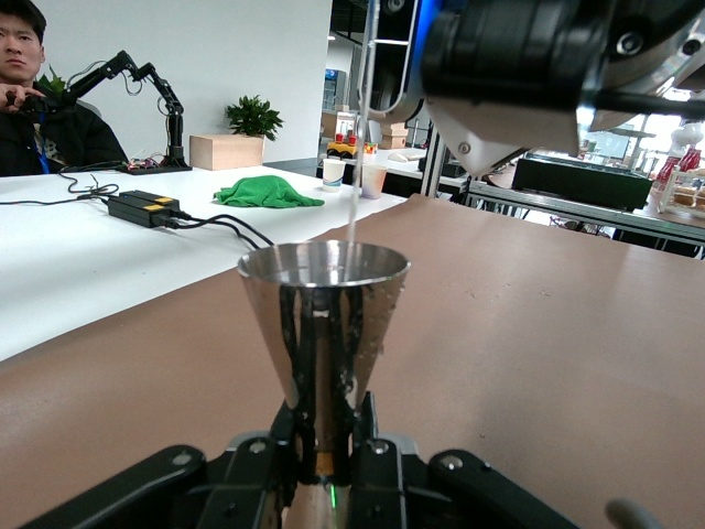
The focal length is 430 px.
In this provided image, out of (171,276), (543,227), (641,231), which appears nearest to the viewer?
(171,276)

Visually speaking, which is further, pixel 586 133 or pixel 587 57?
pixel 586 133

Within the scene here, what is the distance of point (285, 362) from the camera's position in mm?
112

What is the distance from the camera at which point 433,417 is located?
35.3 centimetres

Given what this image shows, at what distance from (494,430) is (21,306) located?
1.568 ft

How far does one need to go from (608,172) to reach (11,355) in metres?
1.816

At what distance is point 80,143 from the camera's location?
1497 millimetres

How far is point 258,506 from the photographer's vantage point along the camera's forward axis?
0.286 ft

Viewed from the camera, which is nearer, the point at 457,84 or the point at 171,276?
the point at 457,84

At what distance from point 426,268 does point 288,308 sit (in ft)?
1.986

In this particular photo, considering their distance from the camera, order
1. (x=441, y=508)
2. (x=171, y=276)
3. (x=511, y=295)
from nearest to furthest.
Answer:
(x=441, y=508) → (x=171, y=276) → (x=511, y=295)

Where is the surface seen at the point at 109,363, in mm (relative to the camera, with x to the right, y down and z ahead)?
(-210, 80, 361)

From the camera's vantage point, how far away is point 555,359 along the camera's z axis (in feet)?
1.536

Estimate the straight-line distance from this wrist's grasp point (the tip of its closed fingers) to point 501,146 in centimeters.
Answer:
15.4

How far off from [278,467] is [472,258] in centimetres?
70.8

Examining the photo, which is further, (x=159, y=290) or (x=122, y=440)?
(x=159, y=290)

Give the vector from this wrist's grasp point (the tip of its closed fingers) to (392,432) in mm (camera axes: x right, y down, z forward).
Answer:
(39, 64, 166)

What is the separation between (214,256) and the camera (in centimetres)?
64.5

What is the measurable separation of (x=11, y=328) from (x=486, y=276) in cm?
61.6

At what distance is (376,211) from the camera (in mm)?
1060

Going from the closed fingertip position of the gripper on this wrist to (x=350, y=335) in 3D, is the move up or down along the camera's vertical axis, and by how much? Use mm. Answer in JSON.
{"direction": "up", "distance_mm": 46}

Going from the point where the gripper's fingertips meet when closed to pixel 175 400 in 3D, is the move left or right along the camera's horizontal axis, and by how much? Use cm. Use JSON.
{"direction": "left", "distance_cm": 12.9}

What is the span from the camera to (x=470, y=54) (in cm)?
16.2

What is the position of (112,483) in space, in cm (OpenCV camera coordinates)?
(-5.8, 5.1, 10.1)

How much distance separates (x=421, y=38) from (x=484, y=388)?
0.320m

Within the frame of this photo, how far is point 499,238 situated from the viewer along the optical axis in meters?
0.936

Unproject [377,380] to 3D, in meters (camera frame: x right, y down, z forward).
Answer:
(0.019, 0.102, 0.389)
